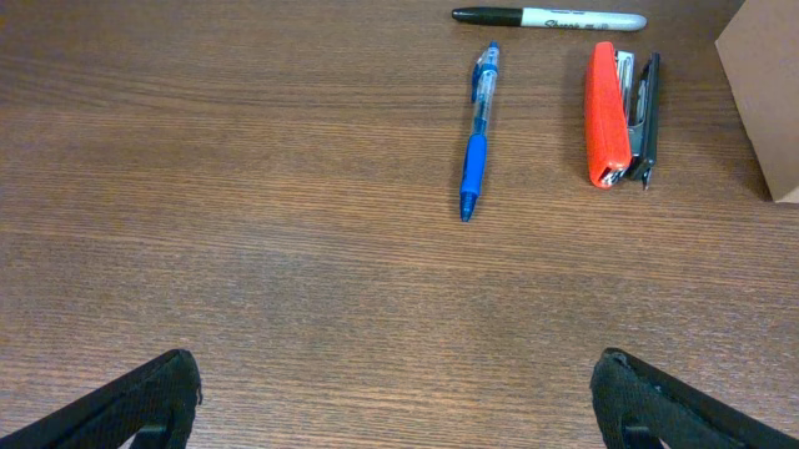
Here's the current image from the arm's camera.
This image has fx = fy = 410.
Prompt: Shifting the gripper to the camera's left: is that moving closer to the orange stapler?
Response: no

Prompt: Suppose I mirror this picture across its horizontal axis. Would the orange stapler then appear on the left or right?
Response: right

